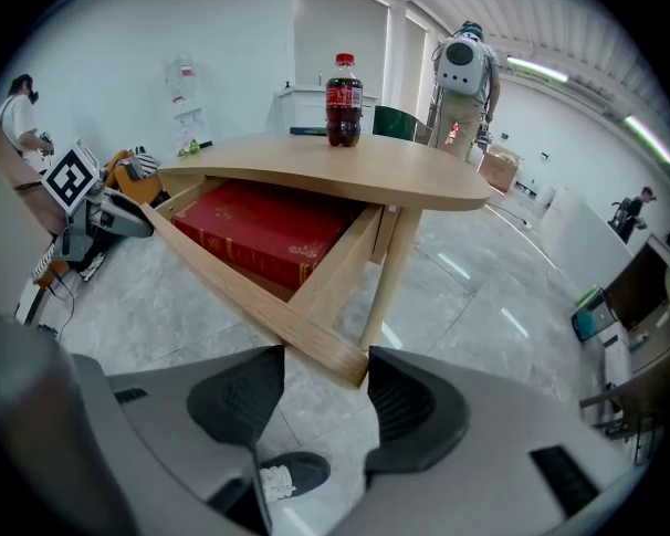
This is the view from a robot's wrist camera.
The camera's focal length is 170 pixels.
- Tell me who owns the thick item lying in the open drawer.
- I can't tell who owns it from the photo.
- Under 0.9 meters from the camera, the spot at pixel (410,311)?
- Yes
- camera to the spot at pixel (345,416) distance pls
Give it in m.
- Approx. 0.342 meters
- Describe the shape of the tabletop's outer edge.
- The tabletop has a smoothly rounded, curved edge.
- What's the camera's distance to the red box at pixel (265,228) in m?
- Approx. 0.173 meters
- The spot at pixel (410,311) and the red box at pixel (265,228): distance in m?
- Approx. 0.547 meters
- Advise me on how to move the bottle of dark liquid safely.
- Grip it gently but firmly around its body and keep it upright so that it doesn't tip over or get crushed.
